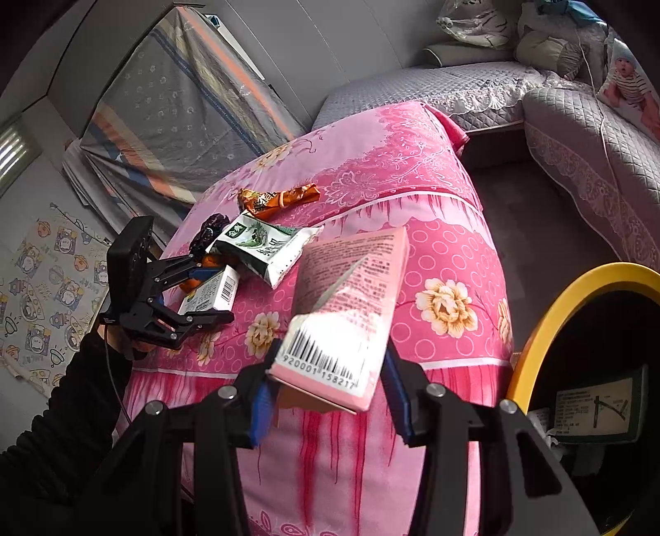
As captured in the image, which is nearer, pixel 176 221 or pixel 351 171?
pixel 351 171

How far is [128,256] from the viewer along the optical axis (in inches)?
7.02

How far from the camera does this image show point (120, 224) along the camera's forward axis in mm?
1863

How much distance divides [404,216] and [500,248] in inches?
28.77

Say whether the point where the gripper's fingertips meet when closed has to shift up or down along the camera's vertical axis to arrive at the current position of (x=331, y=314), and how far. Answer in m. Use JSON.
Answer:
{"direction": "up", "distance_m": 0.024}

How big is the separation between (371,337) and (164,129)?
1.88 metres

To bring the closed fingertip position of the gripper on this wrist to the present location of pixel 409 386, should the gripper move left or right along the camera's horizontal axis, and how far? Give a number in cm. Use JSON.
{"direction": "right", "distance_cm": 2.7}

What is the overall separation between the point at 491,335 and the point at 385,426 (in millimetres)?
107

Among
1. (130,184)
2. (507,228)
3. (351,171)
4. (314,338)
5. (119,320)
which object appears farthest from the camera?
(130,184)

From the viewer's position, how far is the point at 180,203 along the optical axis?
66.43 inches

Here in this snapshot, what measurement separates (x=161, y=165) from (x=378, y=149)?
180.9cm

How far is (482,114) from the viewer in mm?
682

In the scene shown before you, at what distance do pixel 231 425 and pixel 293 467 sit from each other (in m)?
0.12

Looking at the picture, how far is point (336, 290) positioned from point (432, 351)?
0.10 m

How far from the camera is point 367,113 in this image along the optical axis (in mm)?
464

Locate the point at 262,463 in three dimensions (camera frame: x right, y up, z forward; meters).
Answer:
(-0.053, -0.142, 0.155)

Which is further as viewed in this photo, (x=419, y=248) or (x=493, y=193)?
(x=493, y=193)

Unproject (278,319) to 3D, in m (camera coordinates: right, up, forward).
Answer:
(-0.050, -0.037, 0.239)

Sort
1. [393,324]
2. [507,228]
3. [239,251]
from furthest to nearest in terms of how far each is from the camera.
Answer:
1. [507,228]
2. [239,251]
3. [393,324]

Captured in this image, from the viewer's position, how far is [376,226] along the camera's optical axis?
247 millimetres

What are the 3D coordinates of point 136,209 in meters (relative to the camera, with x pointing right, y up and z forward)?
(-1.747, 0.645, 1.726)

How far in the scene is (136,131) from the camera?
115.8 cm

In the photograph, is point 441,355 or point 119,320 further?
point 119,320

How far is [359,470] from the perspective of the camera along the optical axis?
0.422 ft

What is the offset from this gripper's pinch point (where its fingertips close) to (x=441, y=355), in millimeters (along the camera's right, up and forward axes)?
(74, -14, 26)

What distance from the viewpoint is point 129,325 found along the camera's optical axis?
0.668 ft

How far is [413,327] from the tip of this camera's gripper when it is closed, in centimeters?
7.4
